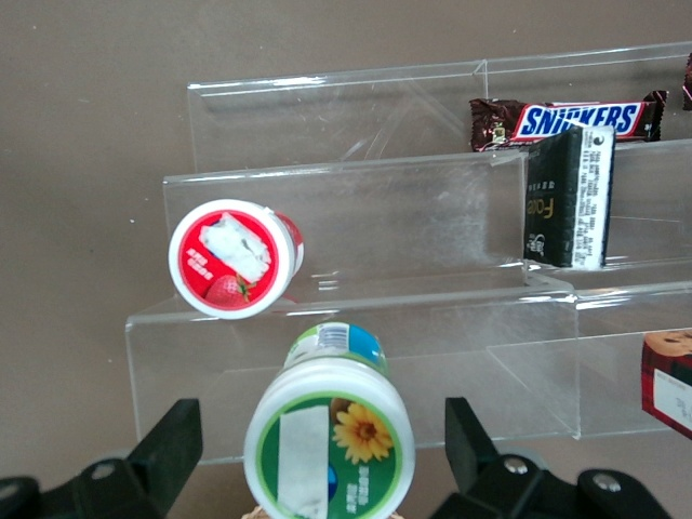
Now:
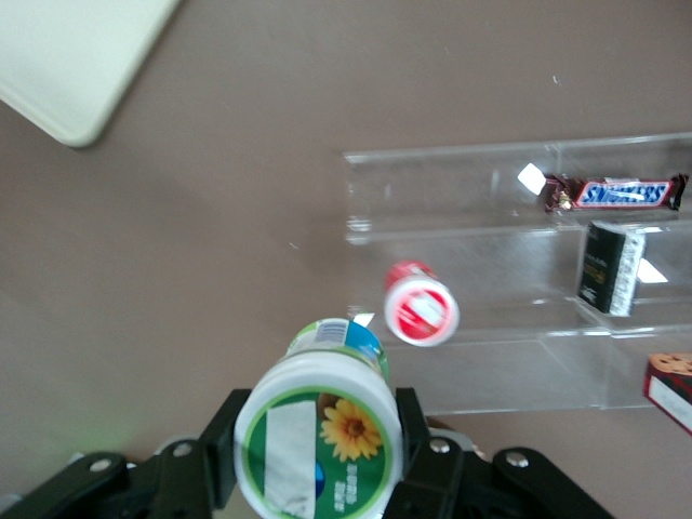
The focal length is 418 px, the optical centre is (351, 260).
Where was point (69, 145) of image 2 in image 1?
out of view
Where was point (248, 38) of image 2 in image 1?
out of view
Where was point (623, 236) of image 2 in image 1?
[579, 133]
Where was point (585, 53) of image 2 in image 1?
out of view
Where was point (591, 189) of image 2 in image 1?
[534, 115]
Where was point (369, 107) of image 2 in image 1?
[226, 22]
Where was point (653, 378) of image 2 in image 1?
[657, 373]
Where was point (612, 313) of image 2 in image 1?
[576, 266]
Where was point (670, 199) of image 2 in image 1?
[646, 126]
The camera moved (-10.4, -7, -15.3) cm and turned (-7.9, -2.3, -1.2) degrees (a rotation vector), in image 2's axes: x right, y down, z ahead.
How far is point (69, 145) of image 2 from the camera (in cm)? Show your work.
Match in image 1: out of view, so can't triangulate
Estimated depth: about 47.9 cm
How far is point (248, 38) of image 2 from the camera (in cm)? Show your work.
Match in image 1: out of view, so can't triangulate
Estimated depth: about 45.2 cm
